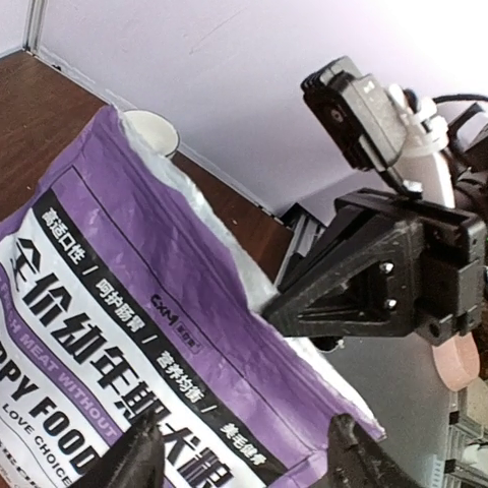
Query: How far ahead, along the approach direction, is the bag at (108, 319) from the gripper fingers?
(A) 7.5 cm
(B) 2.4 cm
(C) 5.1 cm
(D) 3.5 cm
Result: A
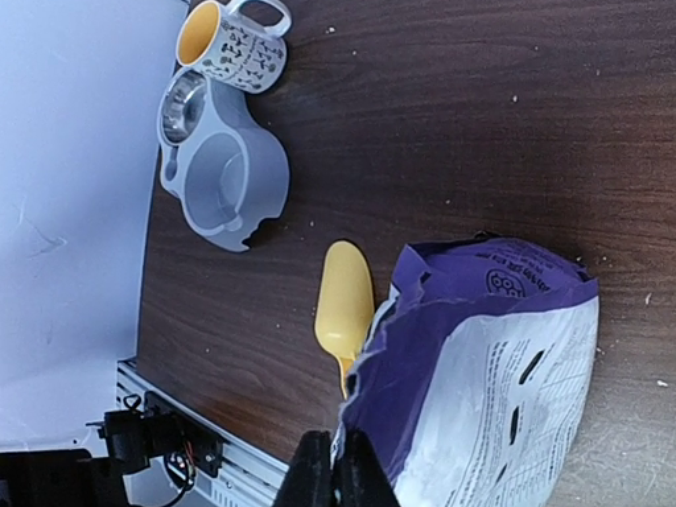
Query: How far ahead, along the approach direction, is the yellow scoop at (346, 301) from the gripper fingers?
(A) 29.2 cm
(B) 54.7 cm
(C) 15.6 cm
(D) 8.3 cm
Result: A
